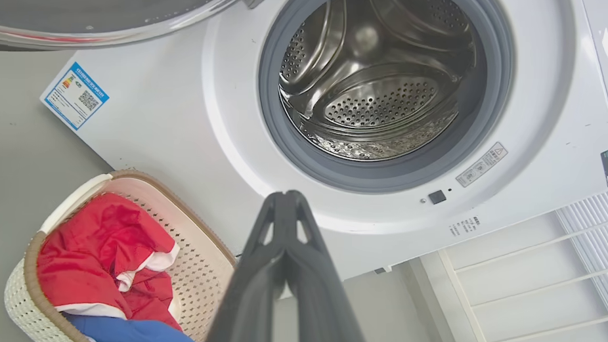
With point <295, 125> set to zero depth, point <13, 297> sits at -7.6 inches.
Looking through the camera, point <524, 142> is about 18.3 inches away.
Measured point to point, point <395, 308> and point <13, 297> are 55.7 inches apart.
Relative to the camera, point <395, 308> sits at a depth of 57.0 inches.
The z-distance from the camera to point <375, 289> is 53.6 inches.
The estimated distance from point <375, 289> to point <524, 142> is 41.3 inches.
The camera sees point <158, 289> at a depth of 20.6 inches.
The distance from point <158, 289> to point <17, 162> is 11.6 inches.
